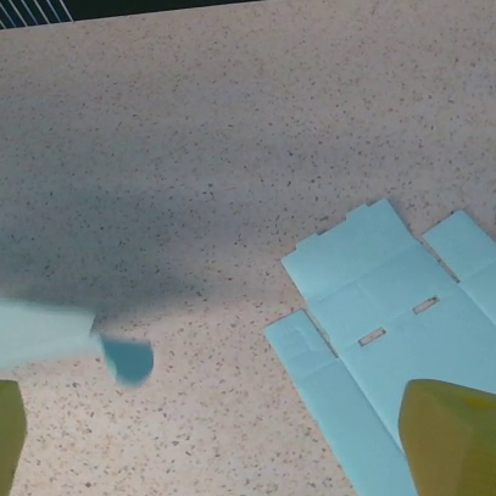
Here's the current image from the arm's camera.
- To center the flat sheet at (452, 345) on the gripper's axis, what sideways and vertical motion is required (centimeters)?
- right: 16.7 centimeters, then down: 14.4 centimeters
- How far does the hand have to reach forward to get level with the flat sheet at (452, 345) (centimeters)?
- approx. 18.7 centimeters
